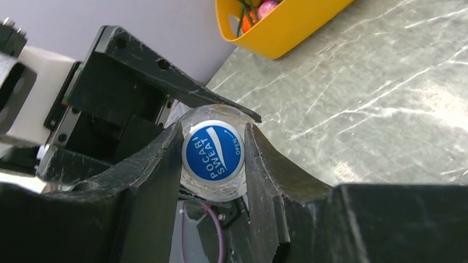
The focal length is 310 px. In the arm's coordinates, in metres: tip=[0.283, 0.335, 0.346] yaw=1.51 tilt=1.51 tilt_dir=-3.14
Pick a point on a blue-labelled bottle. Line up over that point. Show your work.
Blue-labelled bottle: pixel (212, 127)
Going straight down, the gripper lands at: (213, 130)
Error right in the image ~ 0.006 m
Error up in the image ~ -0.003 m
Image right, in the arm's axes = (cos(yaw), sin(yaw)) = (cos(1.51), sin(1.51)) = (0.061, 0.998)
Image up, in the arm's axes = (-sin(yaw), cos(yaw)) = (-0.998, 0.061)
Move = error right * image right + error up * image up = 0.006 * (0.061, 0.998) + (-0.003) * (-0.998, 0.061) = (0.003, 0.006) m
New position = tip + move = (0.283, 0.335) + (0.003, 0.006) = (0.286, 0.341) m
Distance to move = sqrt(0.003**2 + 0.006**2) = 0.007 m
Lined up before moving (within 0.02 m)? 0.007 < 0.02, so yes
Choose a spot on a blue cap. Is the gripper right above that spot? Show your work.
Blue cap: pixel (214, 147)
Going straight down, the gripper lands at: (213, 130)
Error right in the image ~ 0.004 m
Error up in the image ~ -0.011 m
Image right, in the arm's axes = (cos(yaw), sin(yaw)) = (cos(1.51), sin(1.51)) = (0.061, 0.998)
Image up, in the arm's axes = (-sin(yaw), cos(yaw)) = (-0.998, 0.061)
Move = error right * image right + error up * image up = 0.004 * (0.061, 0.998) + (-0.011) * (-0.998, 0.061) = (0.011, 0.003) m
New position = tip + move = (0.283, 0.335) + (0.011, 0.003) = (0.294, 0.338) m
Distance to move = sqrt(0.011**2 + 0.003**2) = 0.011 m
Lined up (within 0.02 m)? 0.011 < 0.02, so yes
